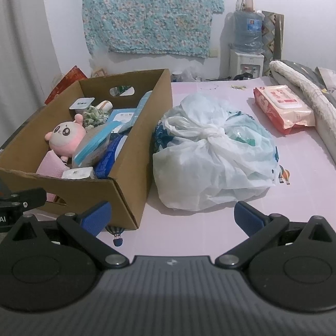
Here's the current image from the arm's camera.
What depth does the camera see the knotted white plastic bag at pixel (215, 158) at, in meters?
0.248 meters, roughly.
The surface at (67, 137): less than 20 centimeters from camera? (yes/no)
No
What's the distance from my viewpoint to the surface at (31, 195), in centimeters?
It's 14.2 centimeters away.
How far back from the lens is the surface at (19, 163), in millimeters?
Estimated at 316 millimeters.
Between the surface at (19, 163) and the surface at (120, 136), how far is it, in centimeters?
It's about 23.0 centimeters.
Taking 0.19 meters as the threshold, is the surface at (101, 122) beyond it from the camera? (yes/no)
Yes
